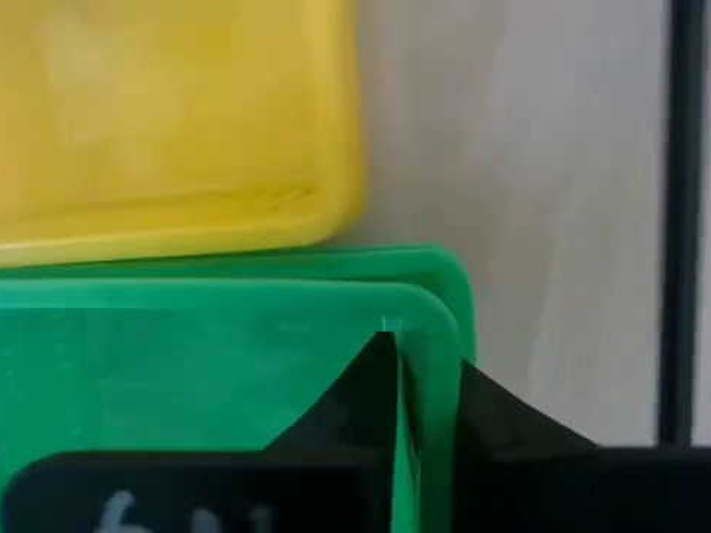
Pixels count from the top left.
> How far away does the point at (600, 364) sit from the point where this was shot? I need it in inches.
approx. 6.0in
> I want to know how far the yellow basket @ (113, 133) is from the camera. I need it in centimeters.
approx. 15.8cm
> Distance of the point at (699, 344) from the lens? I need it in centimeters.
approx. 16.2cm
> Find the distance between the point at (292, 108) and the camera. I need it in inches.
approx. 5.8in
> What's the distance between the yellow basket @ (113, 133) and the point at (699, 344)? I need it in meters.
approx. 0.210m
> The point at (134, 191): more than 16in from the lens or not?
no
